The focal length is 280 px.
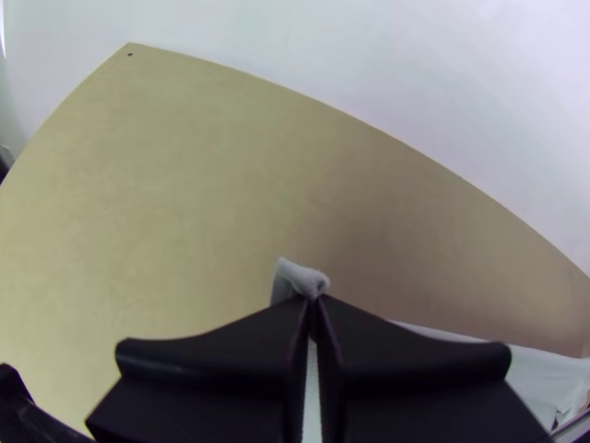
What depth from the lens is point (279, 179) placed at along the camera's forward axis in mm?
239

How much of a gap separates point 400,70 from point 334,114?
0.09 m

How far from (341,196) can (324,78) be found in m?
0.14

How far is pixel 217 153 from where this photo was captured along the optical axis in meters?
0.23

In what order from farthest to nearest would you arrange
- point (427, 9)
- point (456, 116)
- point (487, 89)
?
point (456, 116) → point (487, 89) → point (427, 9)

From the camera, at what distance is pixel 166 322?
0.16m

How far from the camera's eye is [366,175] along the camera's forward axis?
276 millimetres

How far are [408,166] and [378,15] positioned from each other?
0.18m

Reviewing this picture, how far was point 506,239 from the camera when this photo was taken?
32.7cm

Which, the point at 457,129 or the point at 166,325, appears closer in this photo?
the point at 166,325

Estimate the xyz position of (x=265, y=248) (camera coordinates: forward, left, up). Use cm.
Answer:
(20.8, 2.2, -2.0)

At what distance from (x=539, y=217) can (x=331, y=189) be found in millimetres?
430

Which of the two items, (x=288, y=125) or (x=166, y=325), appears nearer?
(x=166, y=325)

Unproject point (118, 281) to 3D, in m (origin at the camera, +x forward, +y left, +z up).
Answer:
(0.162, 0.120, -0.040)

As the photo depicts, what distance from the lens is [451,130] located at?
0.997 ft

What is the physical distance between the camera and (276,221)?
0.725ft

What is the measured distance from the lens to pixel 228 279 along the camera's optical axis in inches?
7.45

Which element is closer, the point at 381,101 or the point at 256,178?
the point at 256,178

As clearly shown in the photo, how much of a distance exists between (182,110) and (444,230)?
0.30 metres

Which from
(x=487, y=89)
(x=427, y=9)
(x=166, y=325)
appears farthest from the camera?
(x=487, y=89)

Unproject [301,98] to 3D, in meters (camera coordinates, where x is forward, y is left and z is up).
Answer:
(0.298, -0.006, 0.138)

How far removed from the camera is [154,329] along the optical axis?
0.518 ft

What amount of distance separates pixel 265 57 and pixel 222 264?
0.23 m
